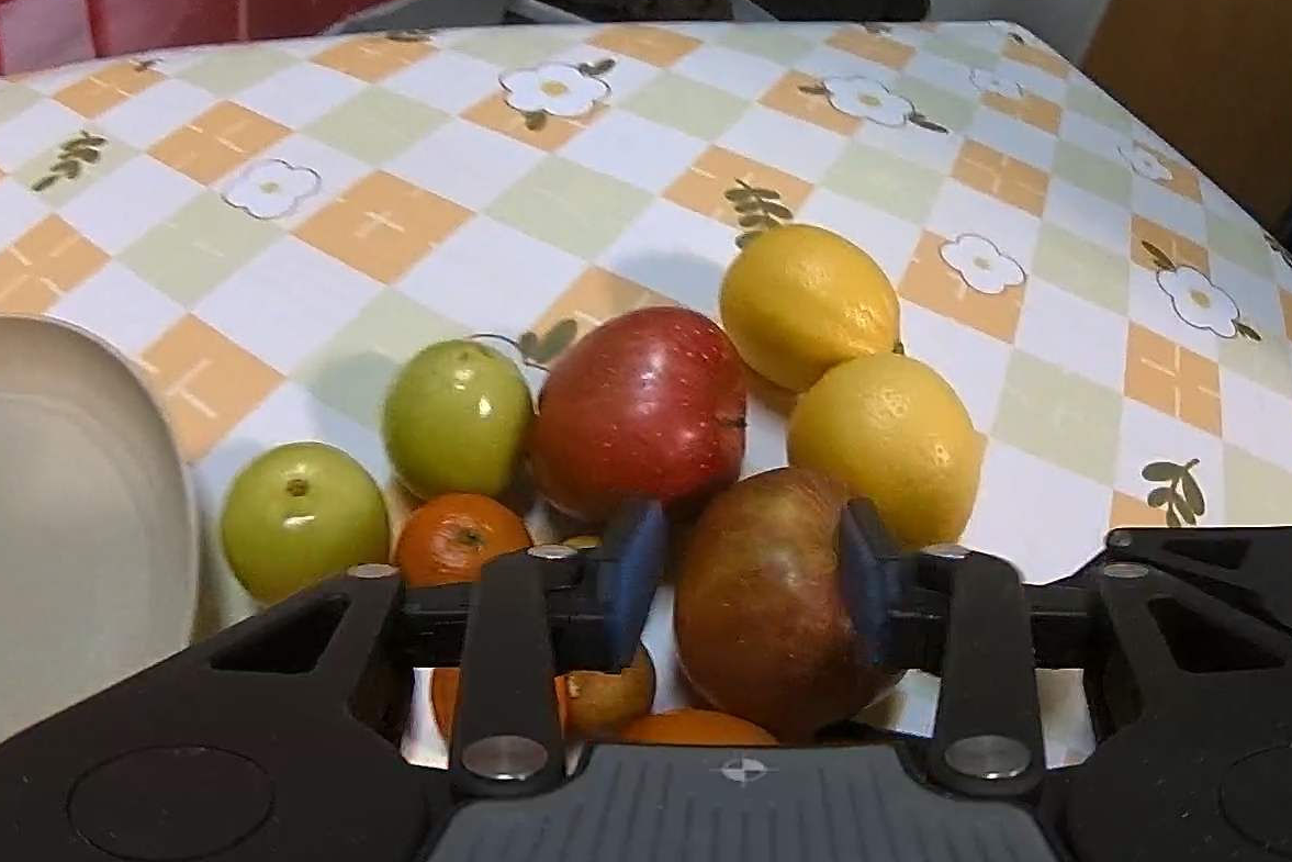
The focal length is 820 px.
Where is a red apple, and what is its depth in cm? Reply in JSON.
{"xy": [642, 410], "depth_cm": 18.3}
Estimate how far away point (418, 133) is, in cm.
31.5
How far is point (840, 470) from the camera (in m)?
0.197
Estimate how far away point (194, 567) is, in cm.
14.2
